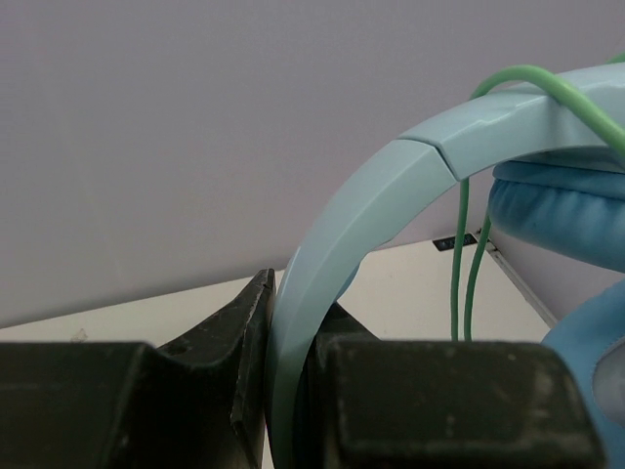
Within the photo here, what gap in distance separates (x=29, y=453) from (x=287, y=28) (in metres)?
0.478

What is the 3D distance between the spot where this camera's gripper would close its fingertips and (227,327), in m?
0.062

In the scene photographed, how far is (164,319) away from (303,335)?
63.1cm

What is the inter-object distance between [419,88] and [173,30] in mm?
341

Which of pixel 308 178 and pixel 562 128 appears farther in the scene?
pixel 308 178

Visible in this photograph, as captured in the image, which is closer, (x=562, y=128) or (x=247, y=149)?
(x=562, y=128)

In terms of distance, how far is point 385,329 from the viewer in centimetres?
69.6

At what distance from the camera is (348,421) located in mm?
31

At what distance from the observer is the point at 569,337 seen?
16.2 cm

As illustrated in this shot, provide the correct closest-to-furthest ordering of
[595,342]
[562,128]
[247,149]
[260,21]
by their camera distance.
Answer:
[562,128] < [595,342] < [260,21] < [247,149]

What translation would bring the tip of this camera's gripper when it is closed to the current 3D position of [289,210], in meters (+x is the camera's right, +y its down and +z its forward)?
(-0.021, -0.064, 0.504)

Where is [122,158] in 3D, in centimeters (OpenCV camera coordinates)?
(-23.0, -10.0, 48.0)

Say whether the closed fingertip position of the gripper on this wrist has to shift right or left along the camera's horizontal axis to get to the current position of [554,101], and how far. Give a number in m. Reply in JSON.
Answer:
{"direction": "right", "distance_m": 0.056}

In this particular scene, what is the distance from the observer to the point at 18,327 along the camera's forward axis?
0.618 meters

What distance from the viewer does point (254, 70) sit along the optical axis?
1.495 ft

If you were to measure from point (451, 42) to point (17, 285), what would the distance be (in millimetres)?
719

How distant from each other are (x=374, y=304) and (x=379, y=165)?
67.0 centimetres

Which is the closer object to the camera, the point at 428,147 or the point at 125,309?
the point at 428,147

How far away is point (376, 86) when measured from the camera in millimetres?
528

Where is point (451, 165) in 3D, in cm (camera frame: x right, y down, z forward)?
(3.0, -1.5, 7.9)

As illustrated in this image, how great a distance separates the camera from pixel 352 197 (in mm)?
86

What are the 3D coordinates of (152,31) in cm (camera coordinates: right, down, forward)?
(-15.7, -21.3, 39.2)

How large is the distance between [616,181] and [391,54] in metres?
0.471

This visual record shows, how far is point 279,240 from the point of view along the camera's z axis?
2.310ft

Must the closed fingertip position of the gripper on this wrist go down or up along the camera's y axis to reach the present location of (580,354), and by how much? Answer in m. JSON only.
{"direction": "down", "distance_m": 0.032}

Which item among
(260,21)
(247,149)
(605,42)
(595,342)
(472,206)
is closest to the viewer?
(595,342)

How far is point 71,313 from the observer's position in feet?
2.156
